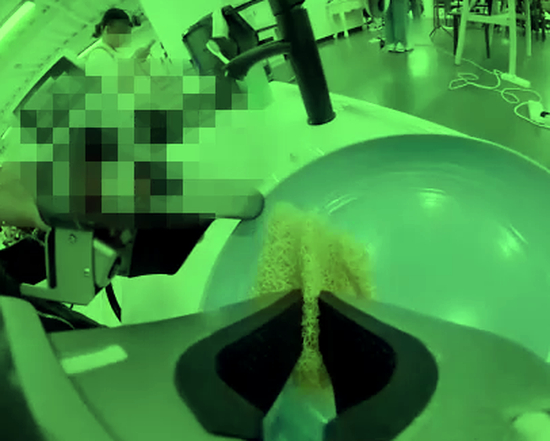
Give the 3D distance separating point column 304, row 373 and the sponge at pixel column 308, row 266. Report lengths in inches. 2.5in
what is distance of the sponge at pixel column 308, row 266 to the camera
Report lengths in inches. 4.4in
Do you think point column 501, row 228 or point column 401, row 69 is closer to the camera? point column 501, row 228
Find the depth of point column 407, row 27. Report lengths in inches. 50.9in
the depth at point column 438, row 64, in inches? 43.6in
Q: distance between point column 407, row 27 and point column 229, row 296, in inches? 106.6in
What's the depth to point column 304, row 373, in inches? 4.2in
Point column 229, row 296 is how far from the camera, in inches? 5.3in
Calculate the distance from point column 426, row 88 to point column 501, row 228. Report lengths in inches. 61.5in
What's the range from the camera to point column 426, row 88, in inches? 39.3in
